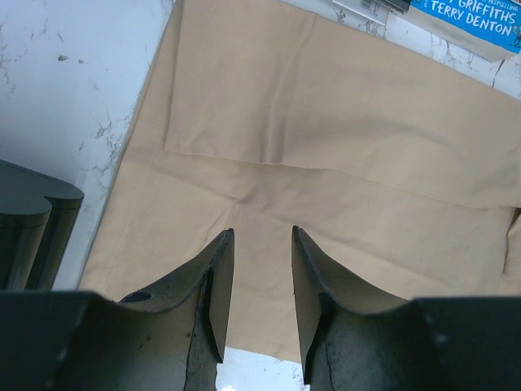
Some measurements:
On which side of the book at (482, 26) do the gripper's jaws appear in the photo, left or right? left
Judging by the image, which way, down or up, should the book go to reach the tan cloth at (415, 244)? down
Which lateral direction in the image, right or left, should the tan cloth at (415, 244) be shifted to align with the gripper? left
